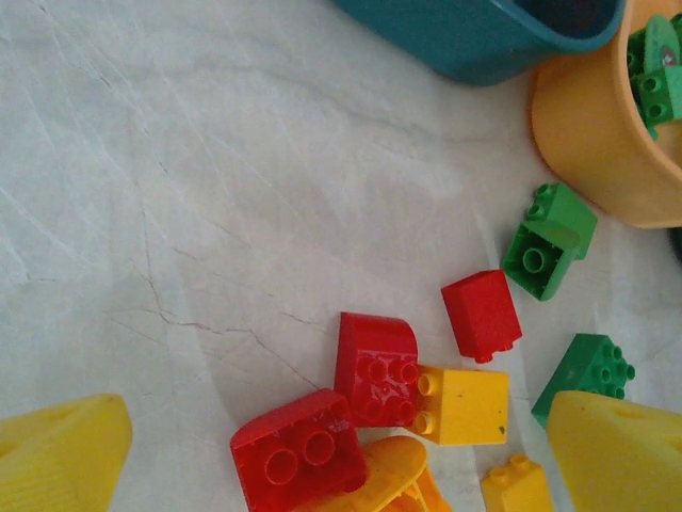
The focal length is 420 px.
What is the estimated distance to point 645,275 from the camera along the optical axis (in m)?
0.299

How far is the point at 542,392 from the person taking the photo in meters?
0.245

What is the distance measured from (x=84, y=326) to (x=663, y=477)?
16.8 centimetres

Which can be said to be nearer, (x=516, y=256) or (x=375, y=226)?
(x=375, y=226)

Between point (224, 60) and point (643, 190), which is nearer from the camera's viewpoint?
point (224, 60)

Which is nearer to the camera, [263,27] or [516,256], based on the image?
[263,27]

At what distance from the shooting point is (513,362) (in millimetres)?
238

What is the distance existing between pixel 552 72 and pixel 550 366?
0.573 feet

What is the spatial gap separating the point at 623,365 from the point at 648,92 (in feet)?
0.543

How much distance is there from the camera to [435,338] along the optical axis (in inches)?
8.53

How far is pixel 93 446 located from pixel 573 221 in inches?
10.25

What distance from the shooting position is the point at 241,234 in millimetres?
180

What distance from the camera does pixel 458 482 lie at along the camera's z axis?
21.3 cm

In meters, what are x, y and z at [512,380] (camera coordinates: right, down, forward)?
(0.100, 0.070, 0.236)

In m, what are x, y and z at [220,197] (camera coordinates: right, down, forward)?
(-0.049, -0.025, 0.178)

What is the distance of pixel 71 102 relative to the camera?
6.21 inches

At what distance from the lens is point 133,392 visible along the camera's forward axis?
0.514 feet
